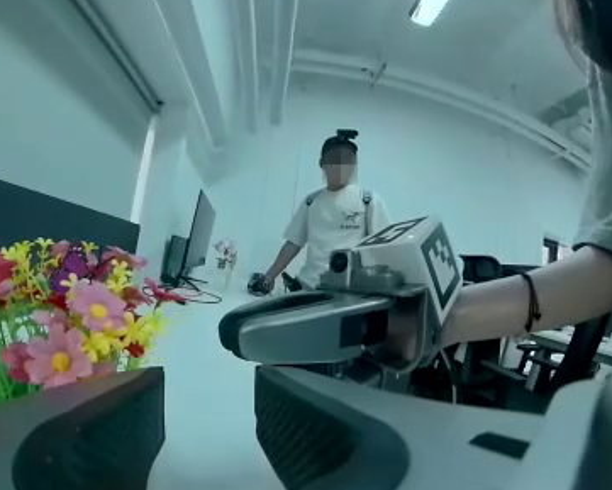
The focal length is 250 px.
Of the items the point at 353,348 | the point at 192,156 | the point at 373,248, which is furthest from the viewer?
the point at 192,156

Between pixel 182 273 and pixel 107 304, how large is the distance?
1.121 m

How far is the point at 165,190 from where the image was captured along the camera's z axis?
1182mm

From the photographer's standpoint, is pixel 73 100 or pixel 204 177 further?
pixel 204 177

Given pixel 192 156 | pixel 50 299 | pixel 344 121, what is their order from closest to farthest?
pixel 50 299
pixel 192 156
pixel 344 121

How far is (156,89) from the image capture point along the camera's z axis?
1.076m

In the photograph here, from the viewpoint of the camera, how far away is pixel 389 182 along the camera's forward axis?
2327 millimetres

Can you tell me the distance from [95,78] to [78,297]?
1.110 metres

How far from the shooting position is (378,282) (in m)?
0.203

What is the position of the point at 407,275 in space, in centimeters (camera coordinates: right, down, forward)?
(7.7, 2.2, 20.0)

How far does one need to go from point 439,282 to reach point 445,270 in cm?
1.5

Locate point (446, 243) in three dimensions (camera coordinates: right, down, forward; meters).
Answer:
(0.118, -0.001, 0.219)

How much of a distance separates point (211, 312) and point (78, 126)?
834 millimetres

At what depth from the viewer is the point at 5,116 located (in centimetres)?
31.5

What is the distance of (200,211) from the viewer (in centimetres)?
108.0

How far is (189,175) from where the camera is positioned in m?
1.457

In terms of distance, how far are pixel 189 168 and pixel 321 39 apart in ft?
5.487

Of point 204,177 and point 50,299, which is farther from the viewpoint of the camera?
point 204,177

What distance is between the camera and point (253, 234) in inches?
83.46

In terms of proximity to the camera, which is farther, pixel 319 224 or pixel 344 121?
pixel 344 121

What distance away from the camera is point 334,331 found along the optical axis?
169 millimetres

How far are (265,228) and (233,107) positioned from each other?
41.51 inches

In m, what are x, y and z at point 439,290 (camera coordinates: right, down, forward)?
(0.102, 0.033, 0.196)
